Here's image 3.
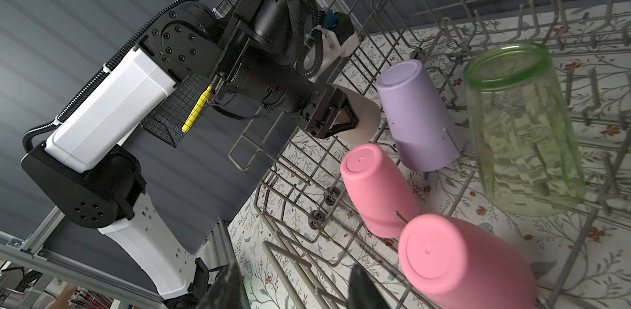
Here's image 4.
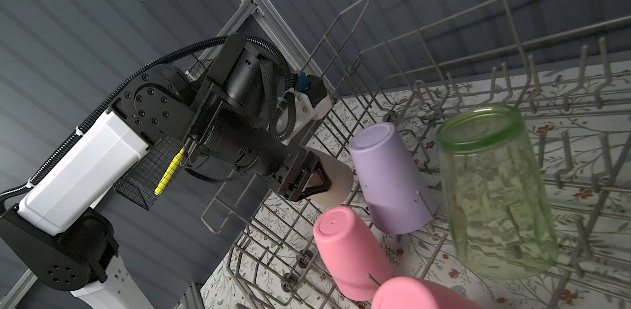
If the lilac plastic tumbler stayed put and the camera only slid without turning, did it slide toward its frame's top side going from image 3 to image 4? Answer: yes
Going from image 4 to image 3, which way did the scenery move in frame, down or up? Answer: up
